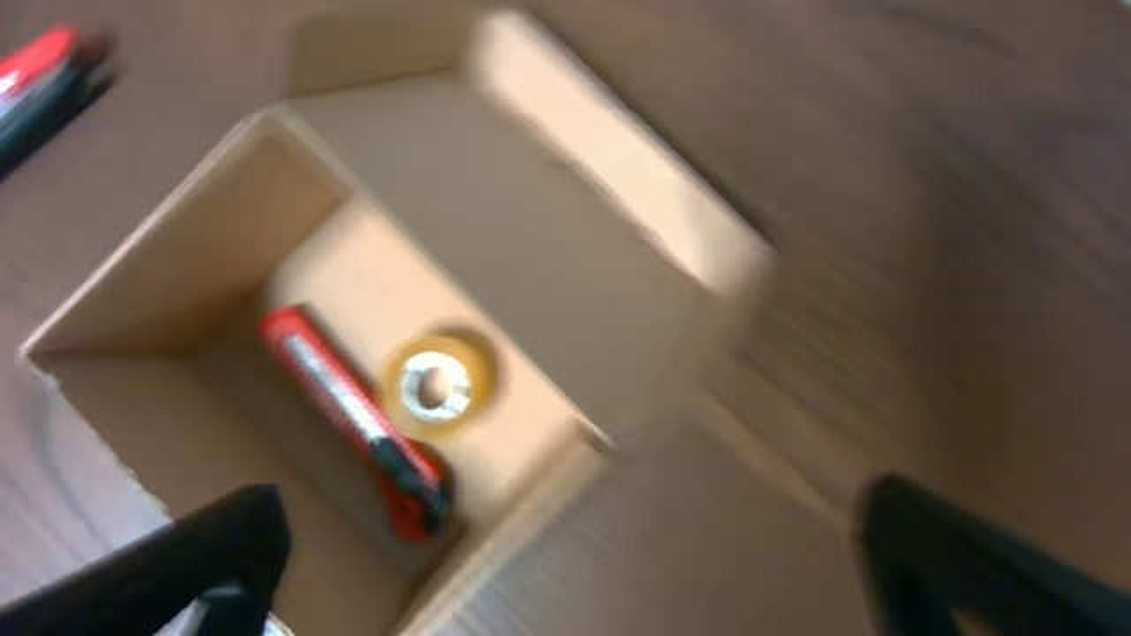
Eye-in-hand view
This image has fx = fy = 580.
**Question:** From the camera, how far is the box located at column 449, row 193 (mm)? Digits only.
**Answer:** 241

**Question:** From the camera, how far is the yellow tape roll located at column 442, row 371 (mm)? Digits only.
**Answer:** 302

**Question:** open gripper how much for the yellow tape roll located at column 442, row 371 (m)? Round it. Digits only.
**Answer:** 0.06

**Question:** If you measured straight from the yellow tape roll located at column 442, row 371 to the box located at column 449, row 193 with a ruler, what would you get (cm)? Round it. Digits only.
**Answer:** 10

